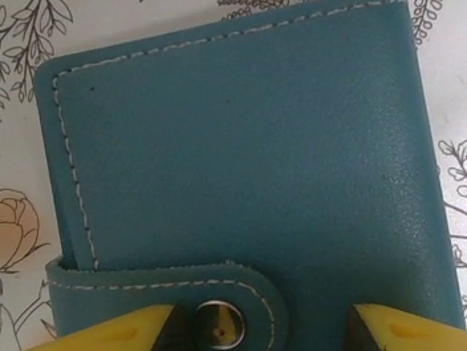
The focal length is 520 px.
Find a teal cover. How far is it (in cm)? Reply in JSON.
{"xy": [242, 161], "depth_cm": 9.3}
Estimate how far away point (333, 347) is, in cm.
9.3
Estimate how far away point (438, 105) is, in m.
0.11
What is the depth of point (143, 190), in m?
0.10
